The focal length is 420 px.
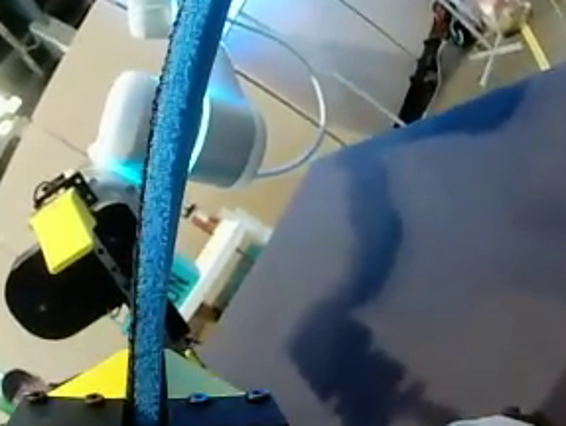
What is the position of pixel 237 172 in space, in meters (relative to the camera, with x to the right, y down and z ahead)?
(-0.048, -0.043, 0.442)

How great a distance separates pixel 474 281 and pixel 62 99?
217.5 cm

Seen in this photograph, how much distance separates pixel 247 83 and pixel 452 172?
1.808 m

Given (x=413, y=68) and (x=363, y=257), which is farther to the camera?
(x=413, y=68)

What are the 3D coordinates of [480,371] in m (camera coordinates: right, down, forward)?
(0.175, 0.128, 0.306)

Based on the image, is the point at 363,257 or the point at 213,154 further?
the point at 363,257

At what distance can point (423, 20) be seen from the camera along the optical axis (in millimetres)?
2524

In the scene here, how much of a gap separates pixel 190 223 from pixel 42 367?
4.370 feet

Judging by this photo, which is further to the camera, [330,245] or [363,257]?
[330,245]

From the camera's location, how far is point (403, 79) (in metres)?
2.499

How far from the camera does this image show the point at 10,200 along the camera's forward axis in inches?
78.58

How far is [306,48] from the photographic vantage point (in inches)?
89.85

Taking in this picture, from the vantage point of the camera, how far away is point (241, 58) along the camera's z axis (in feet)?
6.970

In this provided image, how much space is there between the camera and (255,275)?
979mm

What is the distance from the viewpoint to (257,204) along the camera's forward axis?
87.08 inches

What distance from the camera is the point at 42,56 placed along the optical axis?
17.364 ft

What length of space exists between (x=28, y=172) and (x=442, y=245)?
2.223 meters
